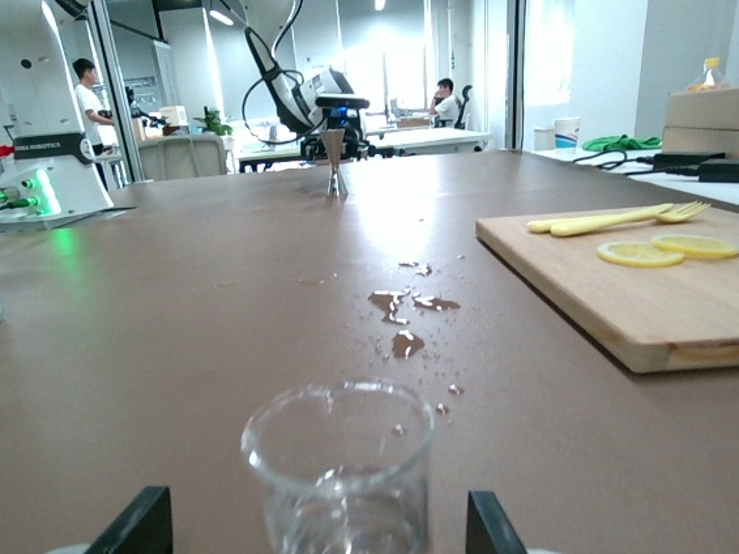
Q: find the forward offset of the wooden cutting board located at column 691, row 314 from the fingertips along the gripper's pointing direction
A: Approx. 11.5 centimetres.
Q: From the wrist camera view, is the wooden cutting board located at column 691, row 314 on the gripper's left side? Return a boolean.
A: false
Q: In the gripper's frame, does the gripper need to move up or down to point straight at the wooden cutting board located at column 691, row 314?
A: Up.
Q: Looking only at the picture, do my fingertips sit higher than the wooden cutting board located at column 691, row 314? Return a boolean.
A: False.
